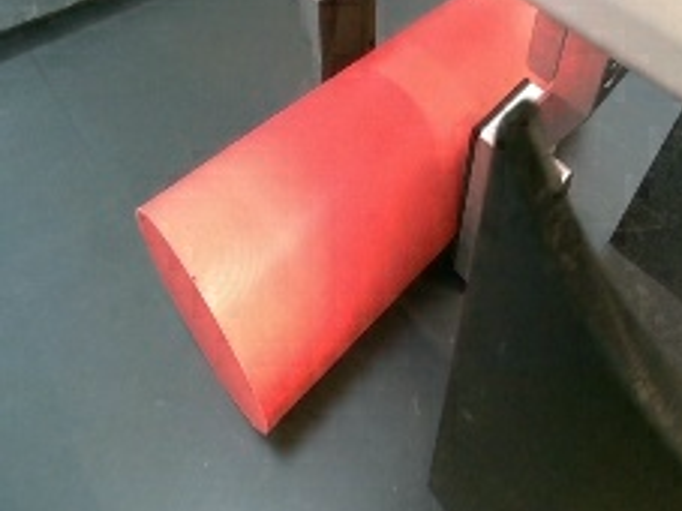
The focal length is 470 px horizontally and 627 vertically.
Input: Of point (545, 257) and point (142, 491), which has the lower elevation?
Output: point (142, 491)
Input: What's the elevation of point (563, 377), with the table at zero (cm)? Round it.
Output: 6
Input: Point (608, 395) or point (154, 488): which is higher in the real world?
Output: point (608, 395)
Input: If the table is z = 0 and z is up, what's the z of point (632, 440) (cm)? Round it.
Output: 6
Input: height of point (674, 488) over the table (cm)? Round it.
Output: 6
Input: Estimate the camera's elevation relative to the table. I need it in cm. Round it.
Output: 11
